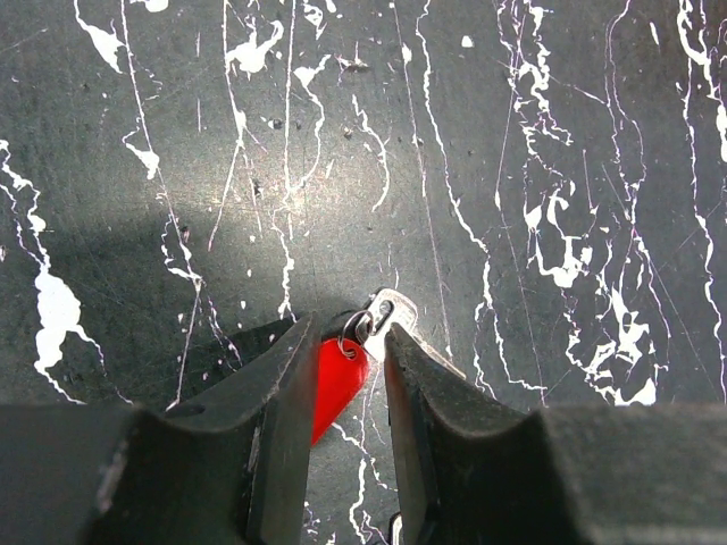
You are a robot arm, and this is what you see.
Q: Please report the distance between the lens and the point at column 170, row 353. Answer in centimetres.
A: That's 13.9 centimeters.
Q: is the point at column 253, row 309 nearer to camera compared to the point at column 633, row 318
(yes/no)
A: Yes.
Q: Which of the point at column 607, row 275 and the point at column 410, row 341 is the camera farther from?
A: The point at column 607, row 275.
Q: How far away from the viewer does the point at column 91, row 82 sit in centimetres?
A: About 12.7 centimeters from the camera.
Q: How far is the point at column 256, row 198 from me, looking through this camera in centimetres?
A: I'd say 14.5 centimeters.
